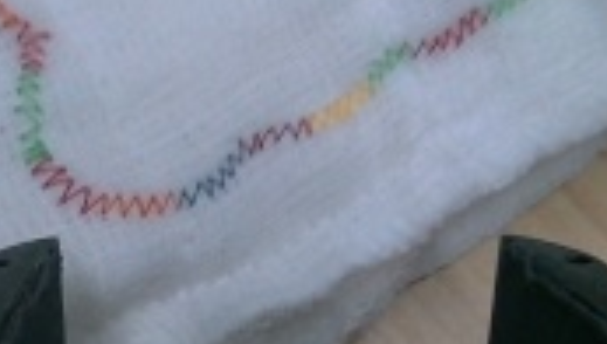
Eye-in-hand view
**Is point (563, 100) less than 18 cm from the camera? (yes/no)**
Yes

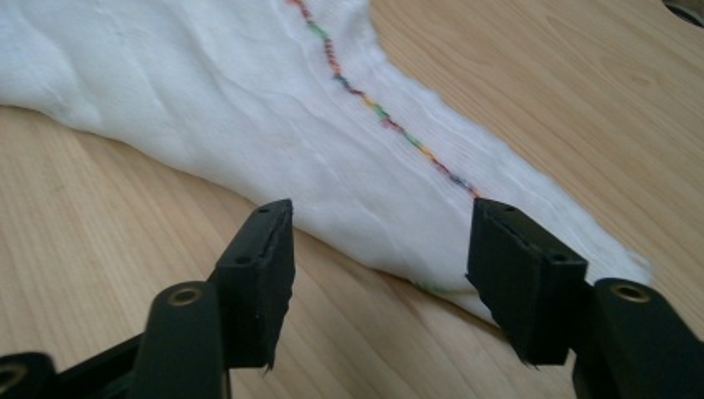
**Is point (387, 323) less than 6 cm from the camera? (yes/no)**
No

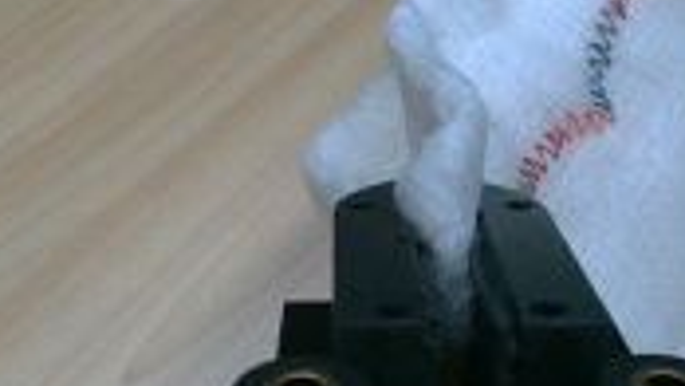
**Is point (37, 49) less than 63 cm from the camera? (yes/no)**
Yes

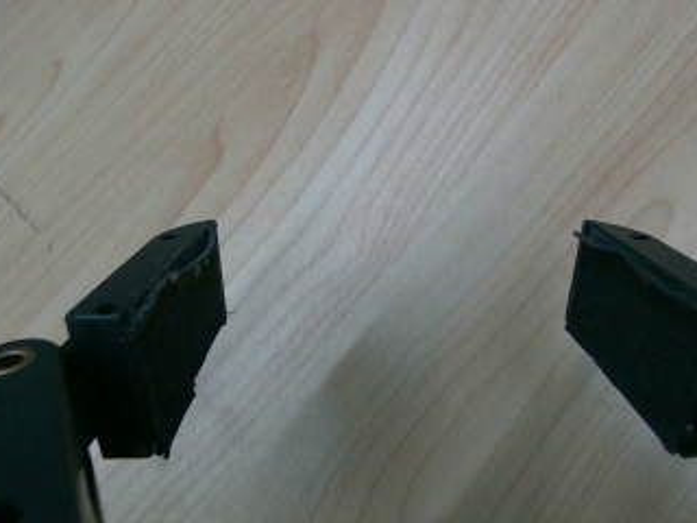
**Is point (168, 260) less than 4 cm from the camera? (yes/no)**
No

